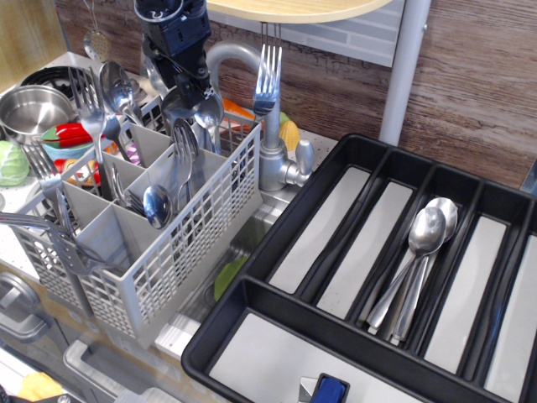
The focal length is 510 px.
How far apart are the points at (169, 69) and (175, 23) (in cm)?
8.9
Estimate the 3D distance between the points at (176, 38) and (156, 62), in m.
0.061
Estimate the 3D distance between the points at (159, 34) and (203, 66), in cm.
4.6
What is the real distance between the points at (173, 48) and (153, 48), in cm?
4.5
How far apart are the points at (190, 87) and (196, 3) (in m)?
0.075
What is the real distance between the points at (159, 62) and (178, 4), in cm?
8.9
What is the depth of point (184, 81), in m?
0.460
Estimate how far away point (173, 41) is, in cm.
44.2
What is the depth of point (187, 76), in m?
0.461
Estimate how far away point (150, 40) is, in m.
0.482
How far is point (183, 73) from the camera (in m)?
0.463
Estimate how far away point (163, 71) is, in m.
0.510
